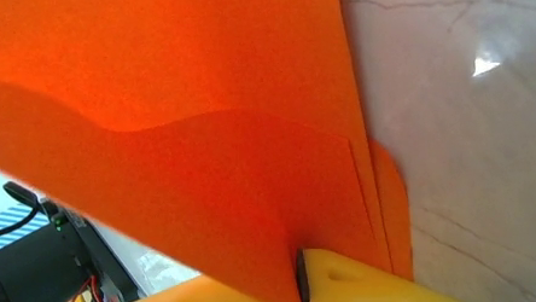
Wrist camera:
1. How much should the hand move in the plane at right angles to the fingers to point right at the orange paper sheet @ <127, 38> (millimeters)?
Left by 27 mm / up by 47 mm.
